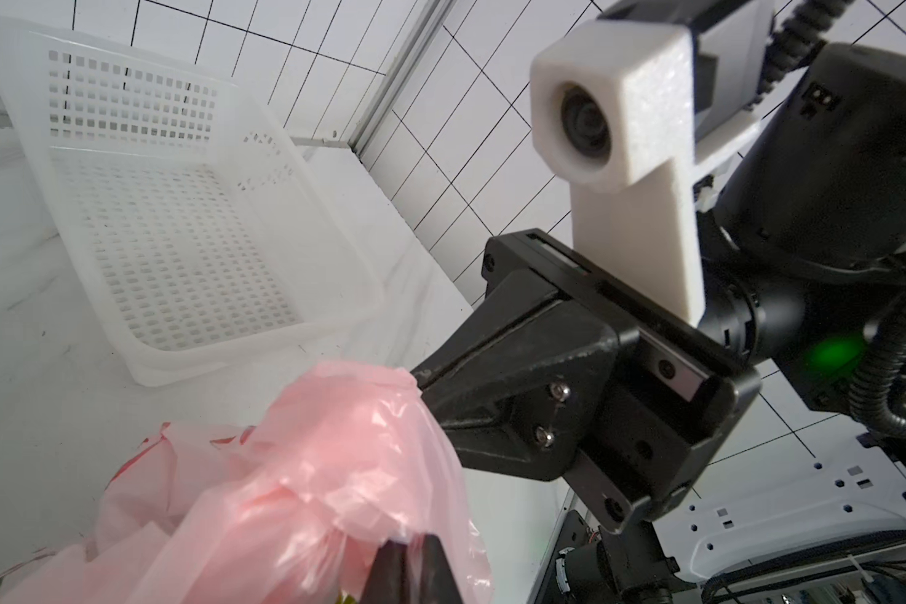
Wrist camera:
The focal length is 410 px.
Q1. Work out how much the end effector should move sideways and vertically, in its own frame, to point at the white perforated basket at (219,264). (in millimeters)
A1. The sideways and vertical offset from the gripper's axis to the white perforated basket at (219,264) is 201 millimeters to the left and 71 millimeters down.

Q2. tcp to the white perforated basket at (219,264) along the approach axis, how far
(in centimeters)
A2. 38.1 centimeters forward.

